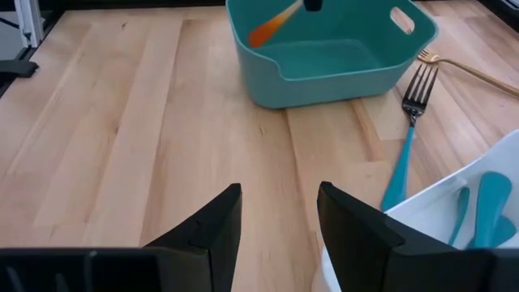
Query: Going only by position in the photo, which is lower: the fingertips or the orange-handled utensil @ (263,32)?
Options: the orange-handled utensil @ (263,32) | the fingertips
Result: the fingertips
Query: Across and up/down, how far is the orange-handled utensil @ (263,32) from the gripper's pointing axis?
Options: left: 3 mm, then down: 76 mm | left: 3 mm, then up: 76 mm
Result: left: 3 mm, then up: 76 mm
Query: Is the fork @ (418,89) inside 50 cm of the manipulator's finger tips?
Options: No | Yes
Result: Yes
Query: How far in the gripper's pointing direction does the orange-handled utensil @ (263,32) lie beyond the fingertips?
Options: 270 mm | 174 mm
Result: 270 mm
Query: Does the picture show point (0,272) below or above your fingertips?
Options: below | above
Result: below
